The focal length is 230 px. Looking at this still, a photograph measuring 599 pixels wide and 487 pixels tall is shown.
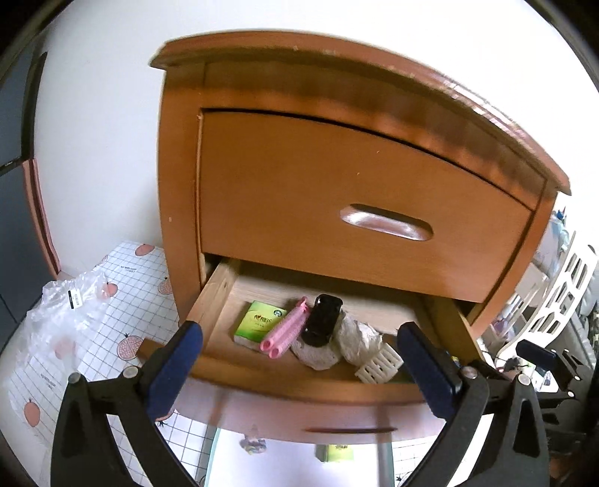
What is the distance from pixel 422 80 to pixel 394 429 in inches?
11.90

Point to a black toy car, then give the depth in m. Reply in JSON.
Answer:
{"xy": [322, 318], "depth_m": 0.268}

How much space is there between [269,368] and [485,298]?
0.303 meters

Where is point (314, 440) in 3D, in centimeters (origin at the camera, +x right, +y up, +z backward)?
(1.8, -19.9, -19.3)

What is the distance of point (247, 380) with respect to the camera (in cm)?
13.4

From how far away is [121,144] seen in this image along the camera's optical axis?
508mm

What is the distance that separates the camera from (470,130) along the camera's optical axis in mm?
139

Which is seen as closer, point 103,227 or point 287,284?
point 287,284

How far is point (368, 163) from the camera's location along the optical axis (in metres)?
0.177

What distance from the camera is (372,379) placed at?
21.8 centimetres

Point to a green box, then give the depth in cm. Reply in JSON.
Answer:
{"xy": [258, 324], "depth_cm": 26.6}

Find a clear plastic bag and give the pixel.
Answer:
(64, 318)

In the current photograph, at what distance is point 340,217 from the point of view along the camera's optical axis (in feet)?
0.676

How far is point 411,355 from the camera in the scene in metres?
0.090

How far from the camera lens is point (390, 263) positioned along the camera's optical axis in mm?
227

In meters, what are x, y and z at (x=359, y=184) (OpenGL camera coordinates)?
(0.053, 0.064, -0.188)

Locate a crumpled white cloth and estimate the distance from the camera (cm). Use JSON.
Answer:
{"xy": [356, 339], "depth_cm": 25.5}

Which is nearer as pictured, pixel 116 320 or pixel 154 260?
pixel 116 320

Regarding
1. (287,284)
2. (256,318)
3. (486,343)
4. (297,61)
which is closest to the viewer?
(297,61)

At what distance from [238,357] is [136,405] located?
0.212 m

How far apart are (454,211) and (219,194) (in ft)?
0.755
